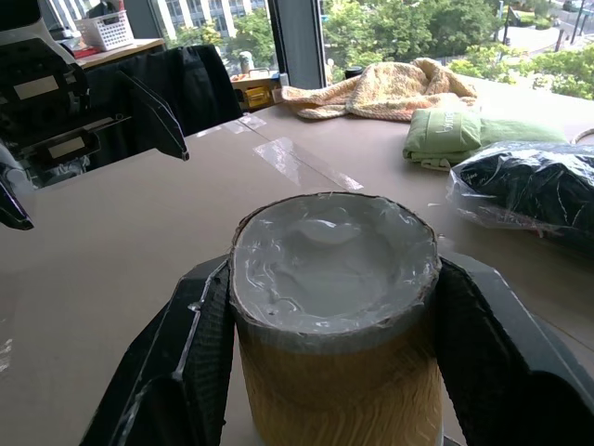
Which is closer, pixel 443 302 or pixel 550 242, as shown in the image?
pixel 443 302

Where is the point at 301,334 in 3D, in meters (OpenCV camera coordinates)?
(0.002, 0.022, 0.073)

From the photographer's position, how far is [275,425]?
0.290 feet

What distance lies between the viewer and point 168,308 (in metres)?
0.071

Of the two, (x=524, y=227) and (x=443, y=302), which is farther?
(x=524, y=227)

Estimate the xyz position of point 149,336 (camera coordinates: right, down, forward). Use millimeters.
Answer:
(-25, 20, 64)

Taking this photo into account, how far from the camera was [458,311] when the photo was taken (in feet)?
0.246

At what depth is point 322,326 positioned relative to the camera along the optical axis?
7.4 centimetres

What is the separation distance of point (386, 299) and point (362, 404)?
0.075 feet

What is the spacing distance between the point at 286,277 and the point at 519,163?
28.7 cm

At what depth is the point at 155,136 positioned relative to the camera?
205mm

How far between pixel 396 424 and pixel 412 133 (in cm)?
41.5

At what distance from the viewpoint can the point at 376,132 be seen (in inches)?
21.69

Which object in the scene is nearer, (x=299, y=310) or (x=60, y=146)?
(x=299, y=310)

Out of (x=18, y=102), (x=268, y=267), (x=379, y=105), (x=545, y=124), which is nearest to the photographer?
(x=268, y=267)

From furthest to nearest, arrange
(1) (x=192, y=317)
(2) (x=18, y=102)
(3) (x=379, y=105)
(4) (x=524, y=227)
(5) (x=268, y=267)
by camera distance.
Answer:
(3) (x=379, y=105), (4) (x=524, y=227), (2) (x=18, y=102), (5) (x=268, y=267), (1) (x=192, y=317)

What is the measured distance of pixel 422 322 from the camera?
0.258 feet

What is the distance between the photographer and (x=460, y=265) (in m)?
0.080

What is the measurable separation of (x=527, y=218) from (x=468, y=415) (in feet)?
0.882

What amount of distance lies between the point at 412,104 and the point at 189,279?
55.5 centimetres

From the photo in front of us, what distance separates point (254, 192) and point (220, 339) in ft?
1.280

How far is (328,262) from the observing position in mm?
94

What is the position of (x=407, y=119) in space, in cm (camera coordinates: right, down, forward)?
(17.3, -15.5, 54.8)
